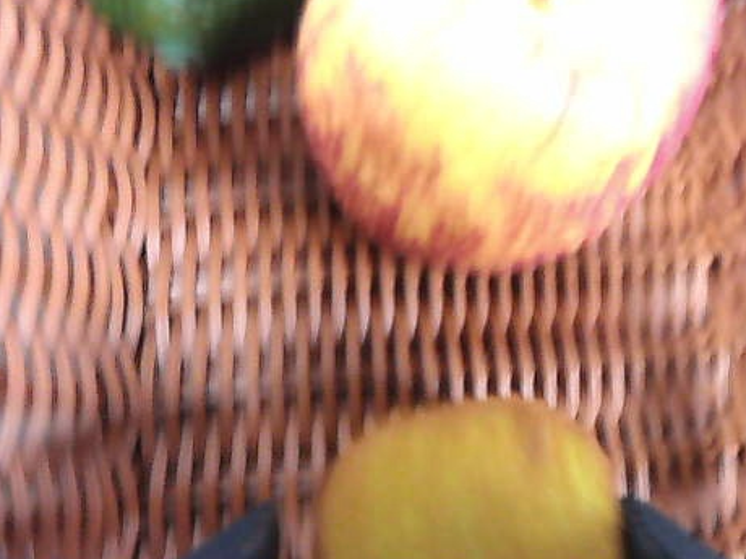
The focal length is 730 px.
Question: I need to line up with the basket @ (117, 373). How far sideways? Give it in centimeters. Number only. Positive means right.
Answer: -6.7

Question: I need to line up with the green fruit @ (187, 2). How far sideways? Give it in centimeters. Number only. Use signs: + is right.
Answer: -4.9

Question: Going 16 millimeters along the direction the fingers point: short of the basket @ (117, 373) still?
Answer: Yes

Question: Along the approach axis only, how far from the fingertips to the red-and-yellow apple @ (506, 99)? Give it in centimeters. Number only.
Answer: 0.6

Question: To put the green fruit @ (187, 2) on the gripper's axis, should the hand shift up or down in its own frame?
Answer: up

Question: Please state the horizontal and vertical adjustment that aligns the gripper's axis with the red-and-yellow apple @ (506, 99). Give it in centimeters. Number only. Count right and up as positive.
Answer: [0.7, 6.7]

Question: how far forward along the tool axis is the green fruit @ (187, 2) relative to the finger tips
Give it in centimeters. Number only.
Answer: 4.4

